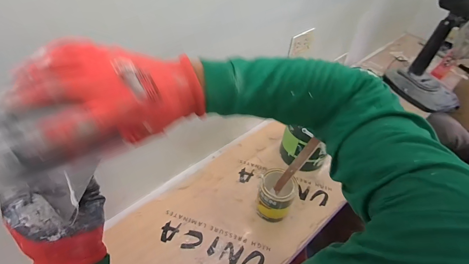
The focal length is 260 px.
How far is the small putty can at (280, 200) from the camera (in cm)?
77.2
